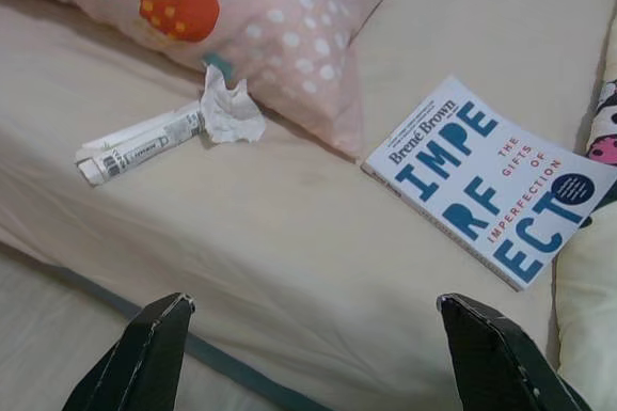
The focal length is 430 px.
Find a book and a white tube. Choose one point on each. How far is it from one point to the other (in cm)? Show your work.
Book: at (508, 194), depth ≈ 44.6 cm
White tube: at (173, 128), depth ≈ 42.3 cm
Gap in the image plane ≈ 34.7 cm
Depth gap = 44.6 - 42.3 = 2.3 cm
Straight-line distance = √(gap in the image plane² + depth gap²) = √(34.7² + 2.3²) = 34.8 cm
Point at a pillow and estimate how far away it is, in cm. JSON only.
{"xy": [278, 32], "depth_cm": 40.5}
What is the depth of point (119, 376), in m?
0.07
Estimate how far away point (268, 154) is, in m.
0.45
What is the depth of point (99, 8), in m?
0.42
